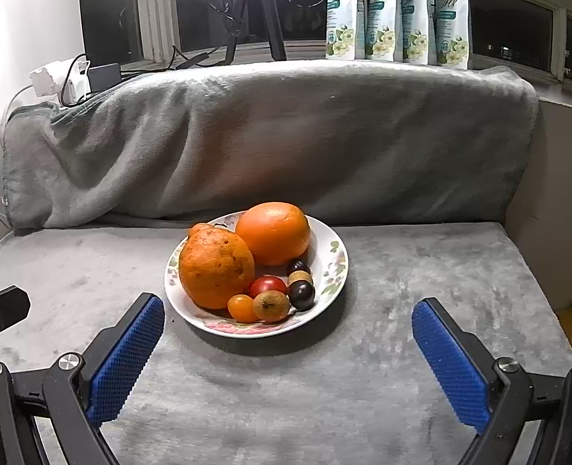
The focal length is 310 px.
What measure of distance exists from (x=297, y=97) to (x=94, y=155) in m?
0.281

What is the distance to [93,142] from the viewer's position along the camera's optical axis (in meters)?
0.335

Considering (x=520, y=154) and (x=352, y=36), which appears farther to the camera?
(x=352, y=36)

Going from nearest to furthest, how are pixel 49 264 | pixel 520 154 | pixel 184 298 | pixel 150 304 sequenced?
pixel 150 304, pixel 184 298, pixel 520 154, pixel 49 264

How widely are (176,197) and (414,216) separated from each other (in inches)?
12.01

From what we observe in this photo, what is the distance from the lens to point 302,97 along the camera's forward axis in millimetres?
299

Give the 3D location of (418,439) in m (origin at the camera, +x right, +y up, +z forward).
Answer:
(0.091, -0.147, 0.163)

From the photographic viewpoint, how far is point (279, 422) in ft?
0.624

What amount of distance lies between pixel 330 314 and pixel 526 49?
4.267 ft

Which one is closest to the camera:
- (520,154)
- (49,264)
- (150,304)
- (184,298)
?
(150,304)

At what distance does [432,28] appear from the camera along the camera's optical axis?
36.4cm

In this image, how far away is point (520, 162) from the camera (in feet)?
0.976

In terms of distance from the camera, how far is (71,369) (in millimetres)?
64

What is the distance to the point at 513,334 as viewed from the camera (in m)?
0.217

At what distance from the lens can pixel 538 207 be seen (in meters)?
0.350

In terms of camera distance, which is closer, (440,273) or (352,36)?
(440,273)

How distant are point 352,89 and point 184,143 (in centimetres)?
20.1

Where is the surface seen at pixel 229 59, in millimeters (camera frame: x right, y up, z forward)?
(-83, 251, 391)

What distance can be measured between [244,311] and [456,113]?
301mm

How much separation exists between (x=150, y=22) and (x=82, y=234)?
0.890 metres

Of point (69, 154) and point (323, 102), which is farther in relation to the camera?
point (69, 154)

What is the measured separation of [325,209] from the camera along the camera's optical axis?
0.376 metres

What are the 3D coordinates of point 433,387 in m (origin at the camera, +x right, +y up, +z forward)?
(0.114, -0.123, 0.196)
